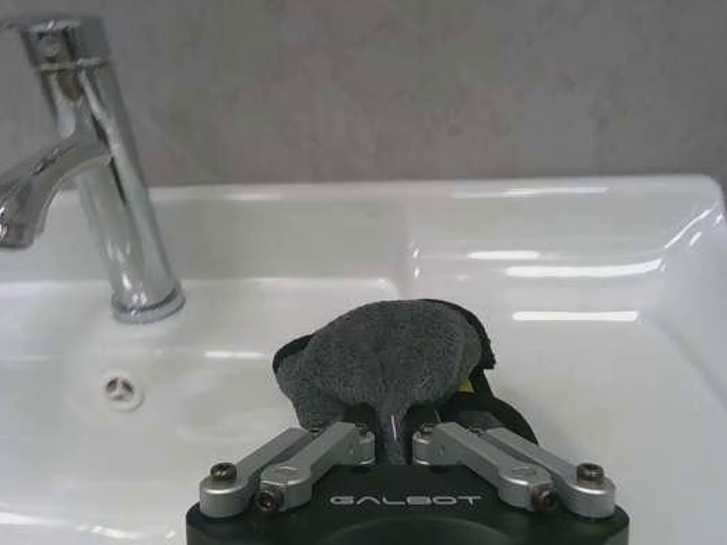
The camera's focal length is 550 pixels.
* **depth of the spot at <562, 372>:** 321 millimeters
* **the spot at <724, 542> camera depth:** 214 millimeters
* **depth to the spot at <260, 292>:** 406 millimeters
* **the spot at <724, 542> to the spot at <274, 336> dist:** 262 millimeters
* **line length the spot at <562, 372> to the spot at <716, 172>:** 208 millimeters
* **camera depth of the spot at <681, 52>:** 364 millimeters
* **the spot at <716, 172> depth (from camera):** 399 millimeters
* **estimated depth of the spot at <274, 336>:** 364 millimeters
